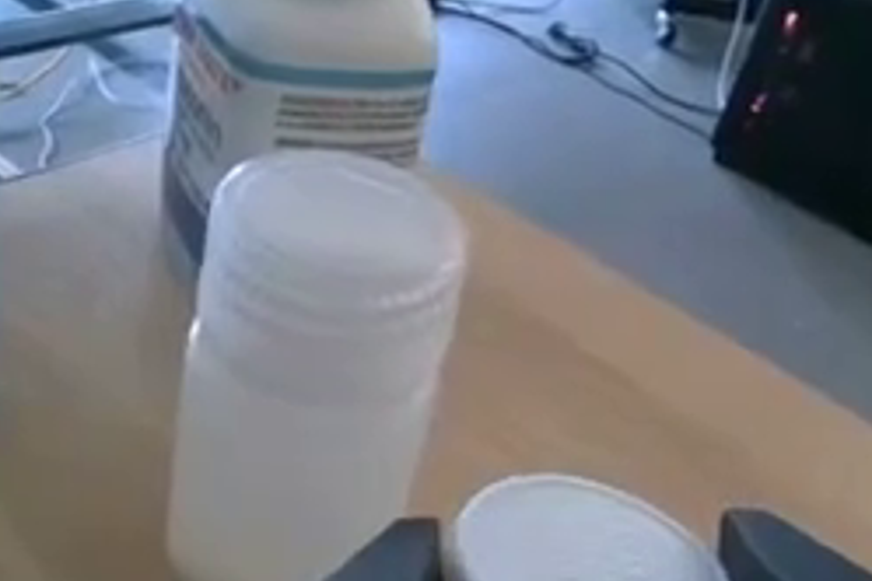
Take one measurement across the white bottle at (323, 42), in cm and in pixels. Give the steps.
Real span ≈ 4.5 cm
Opposite edges: (175, 27), (436, 55)
Span in the image = √((436 - 175)² + (55 - 27)²) = 262 px
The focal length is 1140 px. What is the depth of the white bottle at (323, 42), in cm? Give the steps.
Depth = focal length × real span / span in the image = 1140 × 4.5 / 262 = 19.6 cm
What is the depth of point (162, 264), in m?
0.224
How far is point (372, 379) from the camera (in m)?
0.139
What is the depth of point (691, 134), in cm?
284.6
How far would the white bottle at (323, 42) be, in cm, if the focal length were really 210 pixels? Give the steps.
Depth = focal length × real span / span in the image = 210 × 4.5 / 262 = 3.6 cm
